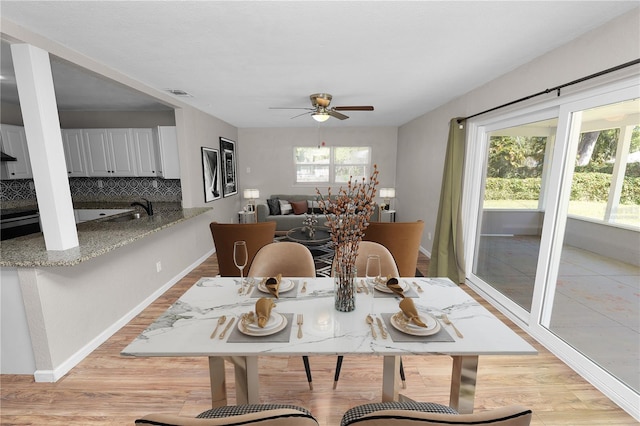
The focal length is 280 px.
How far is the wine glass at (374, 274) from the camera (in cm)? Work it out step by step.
Opposite edges: (373, 254), (373, 290)
True size parallel to the image plane ≈ 16.6 cm
Size in pixels = 290 − 254 = 36 px
Depth = focal length × true size ÷ size in pixels = 280 × 16.6 ÷ 36 = 129.1 cm
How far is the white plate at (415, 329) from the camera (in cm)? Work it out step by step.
Opposite edges: (390, 322), (441, 325)
True size parallel to the image plane ≈ 21.5 cm
Size in pixels = √((441 − 390)² + (325 − 322)²) = 51 px
Depth = focal length × true size ÷ size in pixels = 280 × 21.5 ÷ 51 = 118.0 cm
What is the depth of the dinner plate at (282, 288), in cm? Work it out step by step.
Opposite edges: (256, 287), (295, 284)
True size parallel to the image plane ≈ 22.0 cm
Size in pixels = √((295 − 256)² + (287 − 284)²) = 39 px
Depth = focal length × true size ÷ size in pixels = 280 × 22.0 ÷ 39 = 157.9 cm
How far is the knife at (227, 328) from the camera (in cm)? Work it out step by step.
Opposite edges: (234, 317), (219, 339)
True size parallel to the image plane ≈ 11.5 cm
Size in pixels = √((234 − 219)² + (339 − 317)²) = 27 px
Depth = focal length × true size ÷ size in pixels = 280 × 11.5 ÷ 27 = 119.3 cm
